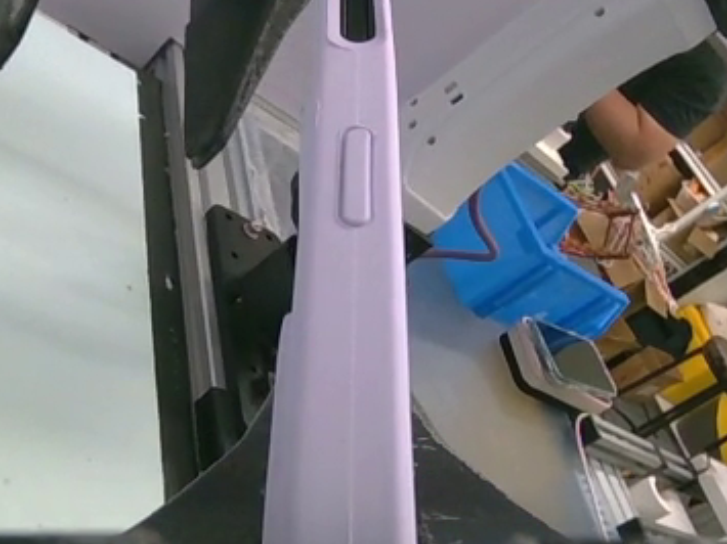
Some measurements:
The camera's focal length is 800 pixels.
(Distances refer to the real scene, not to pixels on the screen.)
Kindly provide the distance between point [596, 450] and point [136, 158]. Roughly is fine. ~578 millimeters
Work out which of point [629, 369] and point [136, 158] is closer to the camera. Point [136, 158]
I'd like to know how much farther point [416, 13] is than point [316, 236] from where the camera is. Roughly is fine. ~678 millimeters
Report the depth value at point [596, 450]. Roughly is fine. ~868 millimeters
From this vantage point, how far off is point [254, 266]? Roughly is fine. ~569 millimeters
